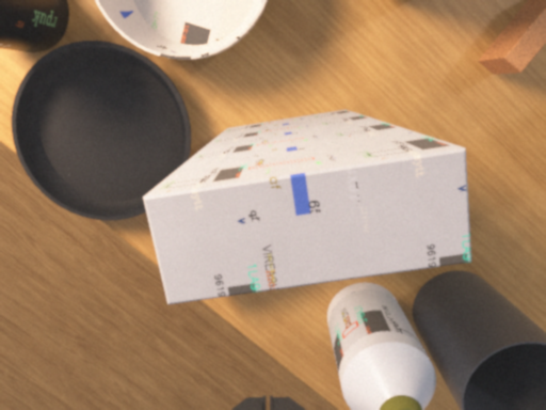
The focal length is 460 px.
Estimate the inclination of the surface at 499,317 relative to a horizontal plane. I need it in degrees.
89 deg.

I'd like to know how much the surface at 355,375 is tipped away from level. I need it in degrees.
54 deg.

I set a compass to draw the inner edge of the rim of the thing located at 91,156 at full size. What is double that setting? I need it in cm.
13.8 centimetres.

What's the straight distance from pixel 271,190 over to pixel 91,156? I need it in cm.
30.2 centimetres.

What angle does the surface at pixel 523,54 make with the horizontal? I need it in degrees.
0 deg.

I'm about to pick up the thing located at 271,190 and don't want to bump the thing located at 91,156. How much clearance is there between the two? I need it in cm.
2.8 centimetres.

